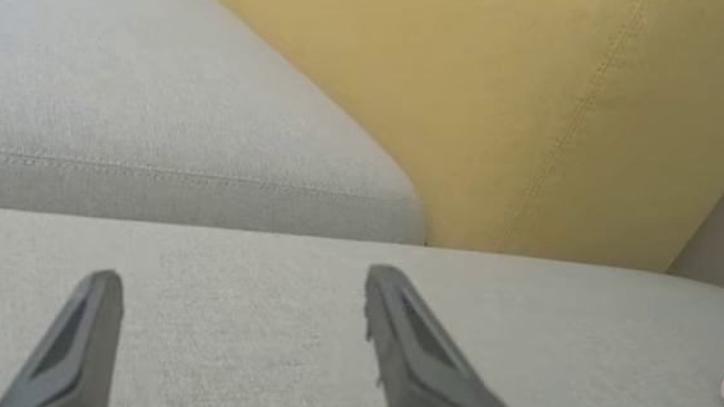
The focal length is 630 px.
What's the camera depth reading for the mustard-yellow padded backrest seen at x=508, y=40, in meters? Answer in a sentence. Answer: The mustard-yellow padded backrest seen at x=508, y=40 sits about 0.692 m away.
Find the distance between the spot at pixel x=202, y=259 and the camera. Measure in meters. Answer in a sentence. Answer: The depth is 0.325 m.
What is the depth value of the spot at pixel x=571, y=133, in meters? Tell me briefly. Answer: Around 0.648 m.
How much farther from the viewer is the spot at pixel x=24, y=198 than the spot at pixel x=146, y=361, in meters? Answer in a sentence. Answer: I'd say 0.200 m.
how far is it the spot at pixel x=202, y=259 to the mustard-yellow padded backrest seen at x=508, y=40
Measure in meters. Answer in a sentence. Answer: I'd say 0.477 m.
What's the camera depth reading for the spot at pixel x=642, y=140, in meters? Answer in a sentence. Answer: I'd estimate 0.672 m.
